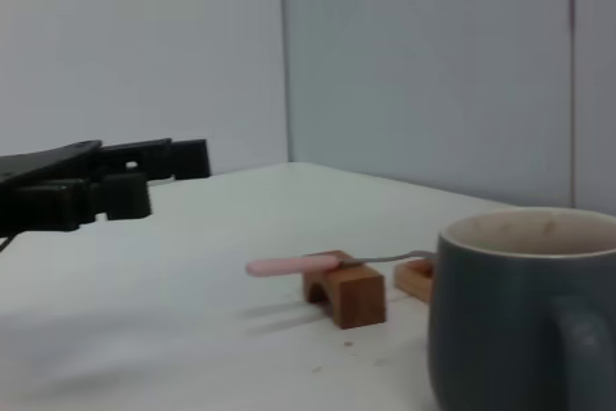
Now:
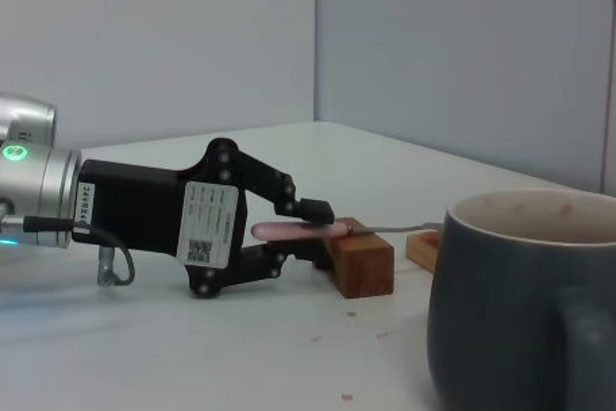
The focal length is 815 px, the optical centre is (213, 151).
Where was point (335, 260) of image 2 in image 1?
[329, 292]
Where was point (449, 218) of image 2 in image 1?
[442, 240]
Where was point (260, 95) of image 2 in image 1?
[234, 139]
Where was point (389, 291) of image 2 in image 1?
[382, 319]
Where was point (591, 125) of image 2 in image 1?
[557, 150]
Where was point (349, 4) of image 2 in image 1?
[316, 48]
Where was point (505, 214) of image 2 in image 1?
[492, 234]
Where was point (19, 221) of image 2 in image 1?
moved
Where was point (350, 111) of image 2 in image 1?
[324, 151]
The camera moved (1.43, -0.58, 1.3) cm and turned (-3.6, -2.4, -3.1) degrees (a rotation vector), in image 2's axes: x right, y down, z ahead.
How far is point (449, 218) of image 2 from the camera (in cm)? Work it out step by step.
In image 1: (442, 240)
Lens distortion: small
With the camera's turn undone = (442, 240) rotated by (3.6, 2.4, 3.1) degrees = (474, 203)
Shift in x = 474 - 449 = 25 px
Pixels from centre = 474 - 213 = 261 px
Depth = (focal length * move right - pixels from centre * move ahead) / shift = (815 * 1.43 - 261 * 1.3) / 25 = (1165.45 - 339.3) / 25 = 826.15 / 25 = 33.0 cm
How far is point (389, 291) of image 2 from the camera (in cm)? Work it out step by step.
In image 1: (382, 319)
Lens distortion: small
With the camera's turn undone = (382, 319) rotated by (3.6, 2.4, 3.1) degrees = (408, 277)
Shift in x = 408 - 389 = 19 px
Pixels from centre = 408 - 213 = 195 px
Depth = (focal length * move right - pixels from centre * move ahead) / shift = (815 * 1.43 - 195 * 1.3) / 19 = (1165.45 - 253.5) / 19 = 911.95 / 19 = 48.0 cm
